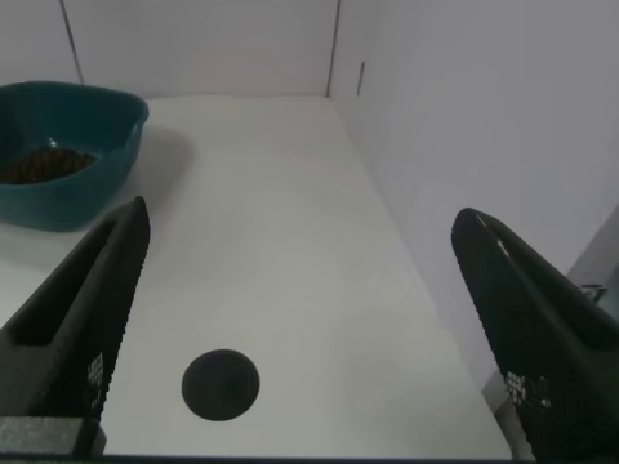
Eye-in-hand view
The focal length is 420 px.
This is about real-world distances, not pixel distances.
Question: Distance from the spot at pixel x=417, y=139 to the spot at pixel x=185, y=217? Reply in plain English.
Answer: The vector from the spot at pixel x=185, y=217 to the spot at pixel x=417, y=139 has a length of 10.2 inches.

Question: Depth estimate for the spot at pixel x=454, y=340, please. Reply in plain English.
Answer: The camera is separated from the spot at pixel x=454, y=340 by 14.6 inches.

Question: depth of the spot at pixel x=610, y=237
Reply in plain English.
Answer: In camera coordinates, the spot at pixel x=610, y=237 has a depth of 9.6 inches.

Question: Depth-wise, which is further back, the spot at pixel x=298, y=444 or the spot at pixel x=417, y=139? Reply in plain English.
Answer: Measured from the camera, the farther of the spot at pixel x=298, y=444 and the spot at pixel x=417, y=139 is the spot at pixel x=417, y=139.

